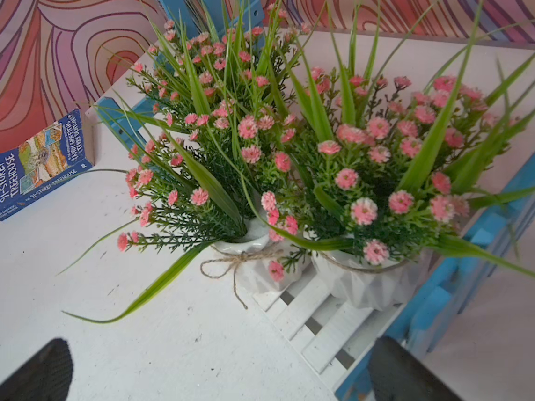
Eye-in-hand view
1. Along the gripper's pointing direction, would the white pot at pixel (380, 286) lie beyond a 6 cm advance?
yes
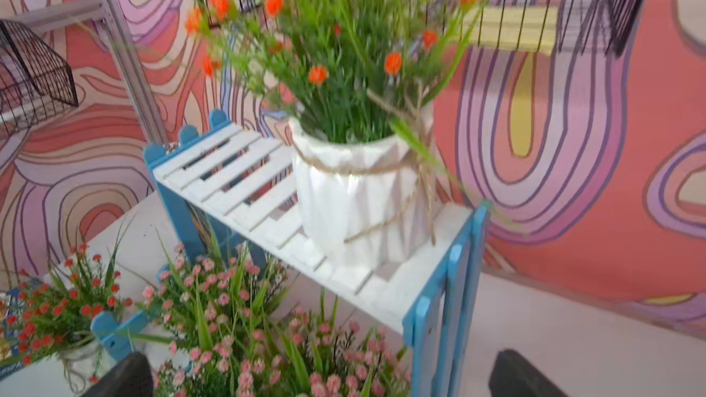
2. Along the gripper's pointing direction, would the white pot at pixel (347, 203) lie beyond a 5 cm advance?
yes
